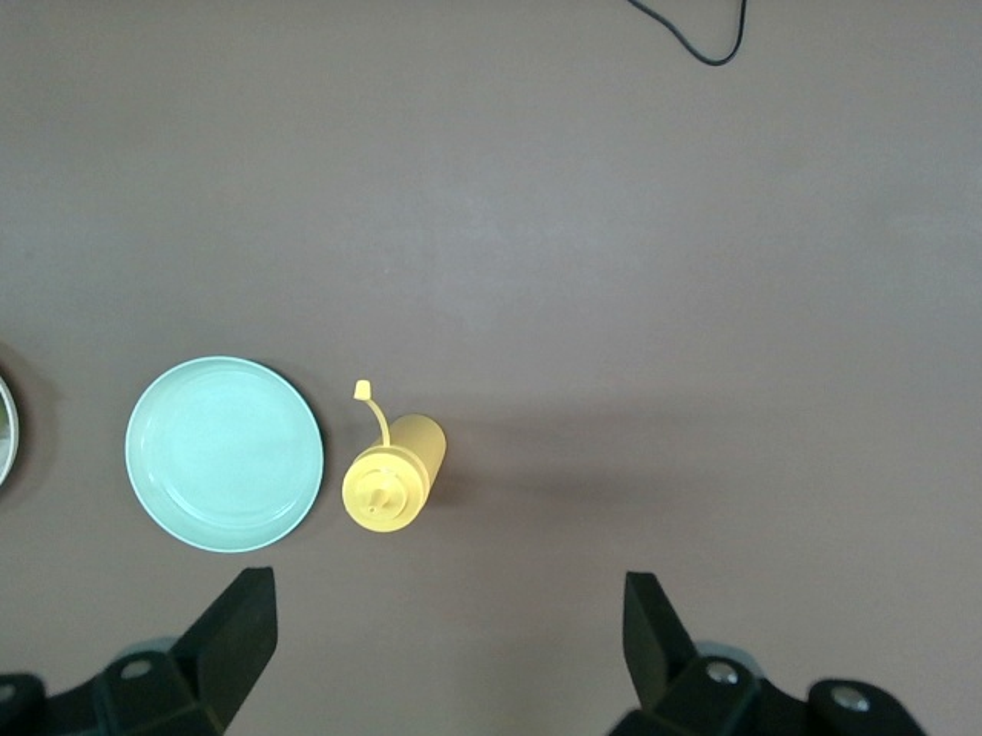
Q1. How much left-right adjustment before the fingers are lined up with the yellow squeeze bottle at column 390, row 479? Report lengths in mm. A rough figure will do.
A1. 63 to the left

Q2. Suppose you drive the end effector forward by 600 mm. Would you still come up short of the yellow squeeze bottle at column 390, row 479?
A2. no

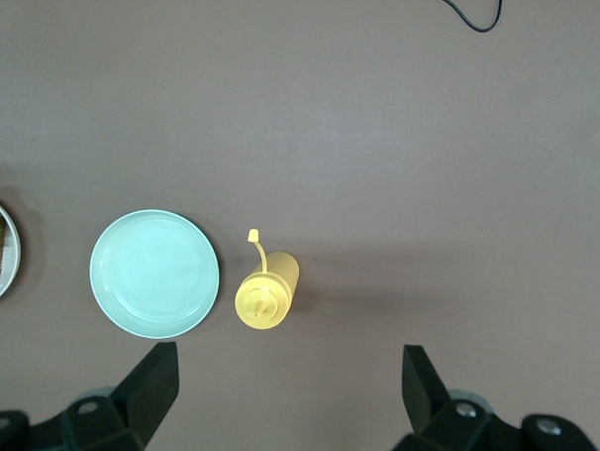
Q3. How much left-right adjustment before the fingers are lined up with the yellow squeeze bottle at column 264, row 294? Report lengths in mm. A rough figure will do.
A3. 47 to the left

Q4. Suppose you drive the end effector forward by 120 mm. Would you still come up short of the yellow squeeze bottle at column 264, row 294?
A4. yes

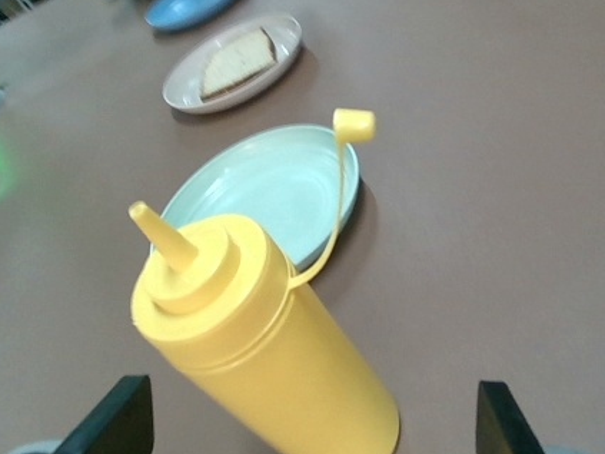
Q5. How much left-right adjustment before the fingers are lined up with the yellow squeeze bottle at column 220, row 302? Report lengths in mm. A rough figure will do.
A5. 37 to the left

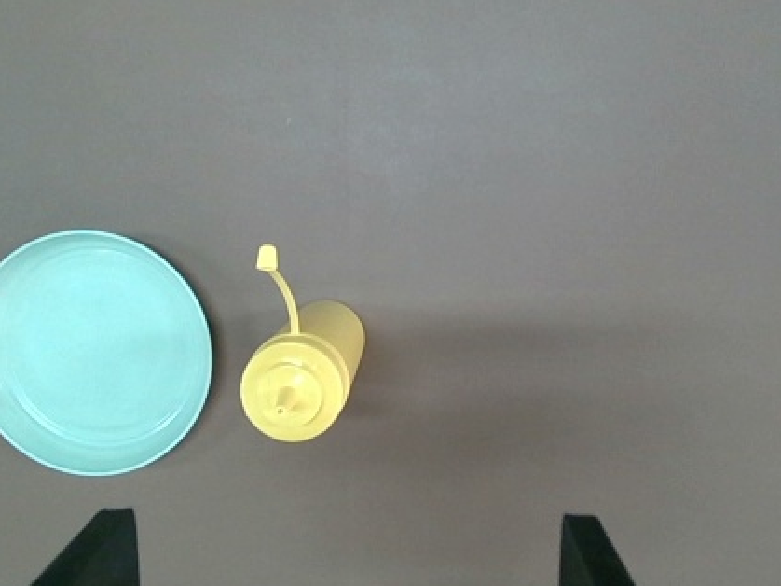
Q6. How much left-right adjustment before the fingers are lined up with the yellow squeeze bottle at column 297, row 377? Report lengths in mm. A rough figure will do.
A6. 48 to the left

